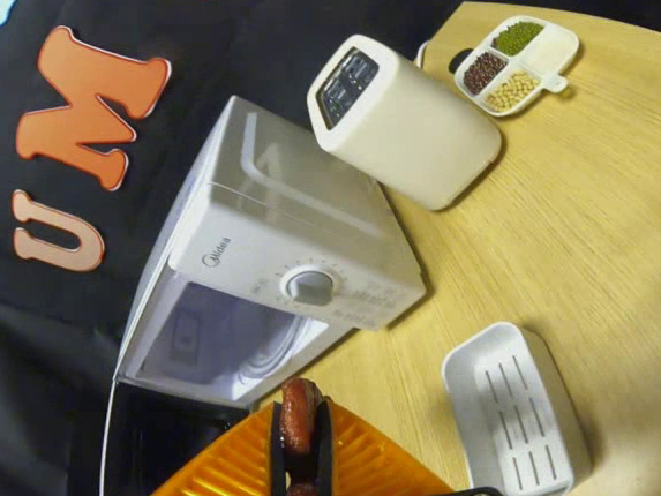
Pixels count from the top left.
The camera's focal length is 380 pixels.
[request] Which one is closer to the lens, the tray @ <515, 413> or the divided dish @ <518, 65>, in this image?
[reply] the tray
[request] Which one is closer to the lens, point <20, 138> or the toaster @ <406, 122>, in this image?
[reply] the toaster @ <406, 122>
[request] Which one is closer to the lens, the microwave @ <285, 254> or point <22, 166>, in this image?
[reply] the microwave @ <285, 254>
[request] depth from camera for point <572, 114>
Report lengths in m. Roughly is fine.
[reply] 0.30 m
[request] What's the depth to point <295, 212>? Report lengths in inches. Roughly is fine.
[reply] 12 in
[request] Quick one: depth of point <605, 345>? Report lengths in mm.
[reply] 219 mm
